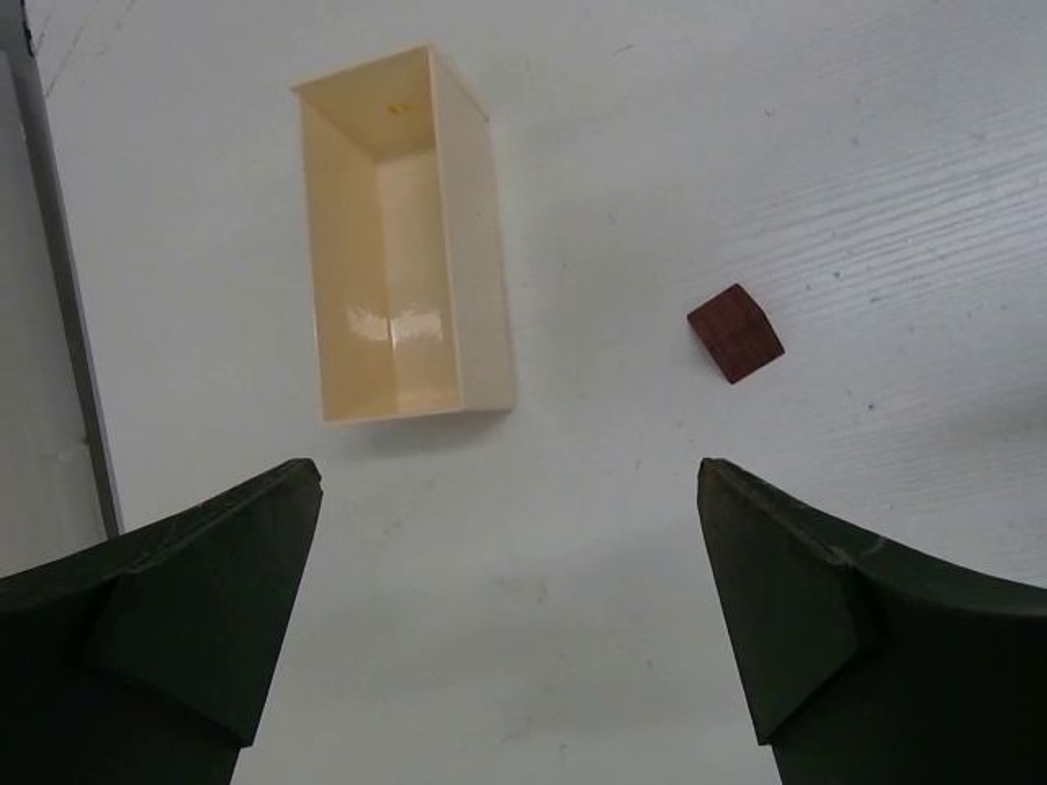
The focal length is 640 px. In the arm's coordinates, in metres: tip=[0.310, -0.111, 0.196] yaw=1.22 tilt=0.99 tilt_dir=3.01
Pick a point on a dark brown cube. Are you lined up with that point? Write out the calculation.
Dark brown cube: at (732, 326)
Spot straight below the gripper: (631, 456)
Gap right in the picture: about 0.050 m
Gap up in the picture: about 0.060 m
Picture right, in the arm's axes = (cos(yaw), sin(yaw)) = (cos(1.22), sin(1.22)) = (0.344, 0.939)
Picture up, in the arm's axes = (-sin(yaw), cos(yaw)) = (-0.939, 0.344)
Move = gap right * picture right + gap up * picture up = 0.050 * (0.344, 0.939) + 0.060 * (-0.939, 0.344) = (-0.039, 0.068) m
Goal = tip + move = (0.310, -0.111) + (-0.039, 0.068) = (0.271, -0.043) m
Distance to move = sqrt((-0.039)^2 + 0.068^2) = 0.078 m
Lined up (within 0.02 m)? 0.078 >= 0.02, so no
